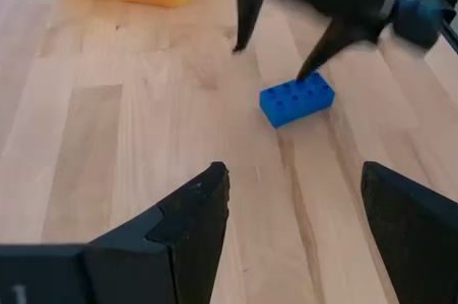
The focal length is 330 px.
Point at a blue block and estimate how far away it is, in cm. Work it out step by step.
Pixel: (295, 99)
Edges: (264, 111), (328, 86)
Size in the image = √((328 - 264)² + (111 - 86)²) = 69 px
Real size ≈ 6.4 cm
Distance = focal length × real size / size in the image = 330 × 6.4 / 69 = 30.6 cm
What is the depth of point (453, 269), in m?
0.06
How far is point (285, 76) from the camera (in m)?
0.34
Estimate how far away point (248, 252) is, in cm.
23.4
